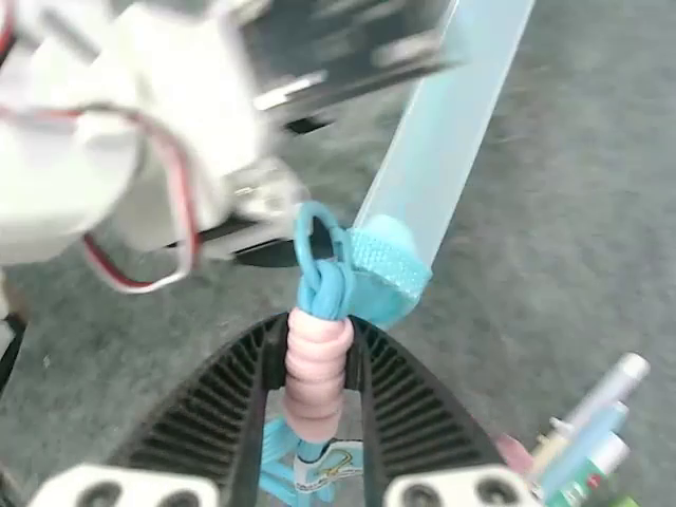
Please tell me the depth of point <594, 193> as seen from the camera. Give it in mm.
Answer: Depth: 308 mm.
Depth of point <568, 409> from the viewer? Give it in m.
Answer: Approximately 0.287 m.
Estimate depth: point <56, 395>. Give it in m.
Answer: Somewhere near 0.242 m.
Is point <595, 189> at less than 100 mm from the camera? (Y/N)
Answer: N.
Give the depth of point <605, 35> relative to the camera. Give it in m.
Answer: Maybe 0.325 m.
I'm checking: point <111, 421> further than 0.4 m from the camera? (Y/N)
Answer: N.
